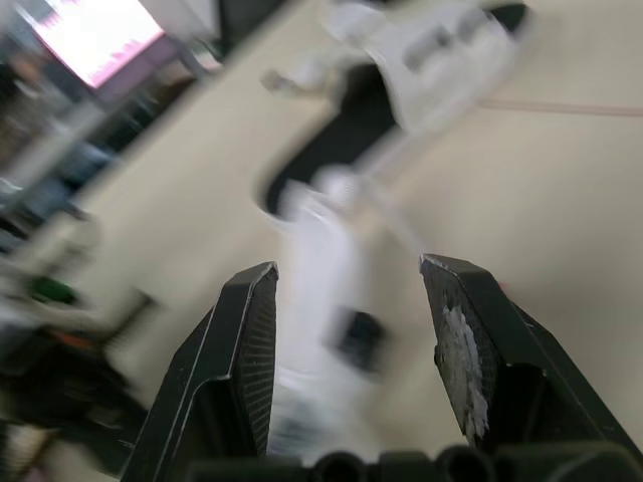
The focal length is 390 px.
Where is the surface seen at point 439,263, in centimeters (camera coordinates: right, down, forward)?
(2.6, 0.4, 8.7)

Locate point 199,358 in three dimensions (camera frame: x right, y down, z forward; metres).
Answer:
(-0.020, 0.018, 0.065)

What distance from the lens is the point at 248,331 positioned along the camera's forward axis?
0.07 metres

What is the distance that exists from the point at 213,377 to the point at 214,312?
15mm

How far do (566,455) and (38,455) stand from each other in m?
0.32

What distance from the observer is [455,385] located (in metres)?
0.08

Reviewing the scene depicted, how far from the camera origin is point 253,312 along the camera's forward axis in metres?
0.07

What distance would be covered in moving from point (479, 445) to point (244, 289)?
5.1cm

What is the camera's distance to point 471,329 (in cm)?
7.0

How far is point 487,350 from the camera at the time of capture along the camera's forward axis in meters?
0.07

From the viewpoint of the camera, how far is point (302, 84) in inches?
18.28

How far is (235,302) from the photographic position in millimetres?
74

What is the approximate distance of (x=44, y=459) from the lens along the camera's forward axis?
0.26 meters

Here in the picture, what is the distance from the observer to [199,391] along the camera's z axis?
0.06 metres

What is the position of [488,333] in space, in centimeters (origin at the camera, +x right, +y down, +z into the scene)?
(2.7, 1.4, 6.4)
